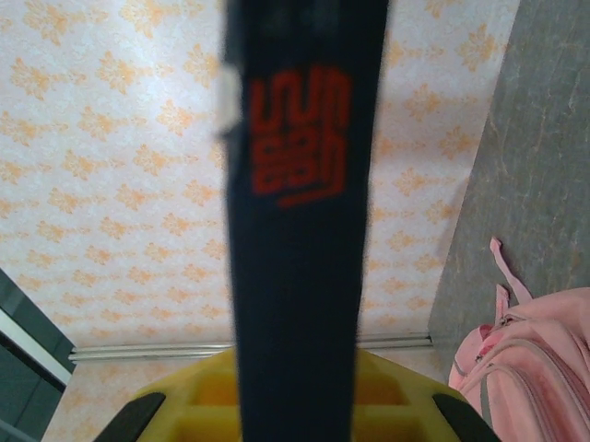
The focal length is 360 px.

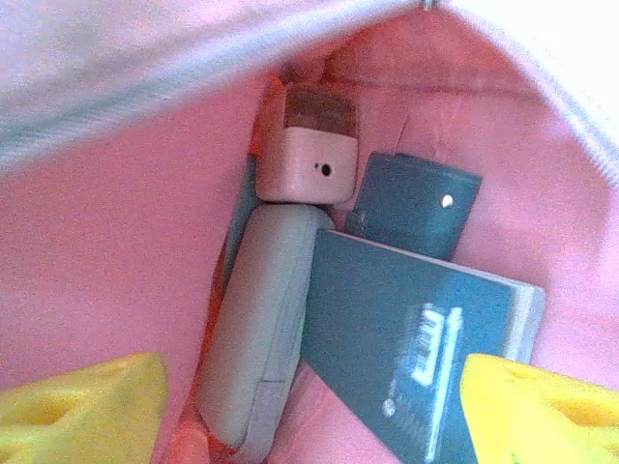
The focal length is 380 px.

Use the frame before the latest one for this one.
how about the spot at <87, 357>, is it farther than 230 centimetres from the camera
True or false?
False

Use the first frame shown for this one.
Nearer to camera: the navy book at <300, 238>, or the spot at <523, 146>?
That would be the navy book at <300, 238>.

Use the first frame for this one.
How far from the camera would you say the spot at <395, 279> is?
Maybe 79.2 centimetres.

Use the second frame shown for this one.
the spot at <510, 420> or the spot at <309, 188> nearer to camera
The spot at <510, 420>.

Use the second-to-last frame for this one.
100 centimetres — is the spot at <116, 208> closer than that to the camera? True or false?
True

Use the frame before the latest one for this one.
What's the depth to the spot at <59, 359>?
Roughly 235.7 centimetres from the viewpoint.

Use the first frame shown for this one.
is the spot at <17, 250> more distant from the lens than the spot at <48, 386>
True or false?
False

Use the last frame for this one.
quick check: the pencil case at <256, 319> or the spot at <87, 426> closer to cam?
The spot at <87, 426> is in front.

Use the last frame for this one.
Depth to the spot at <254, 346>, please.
Close to 25.3 centimetres.

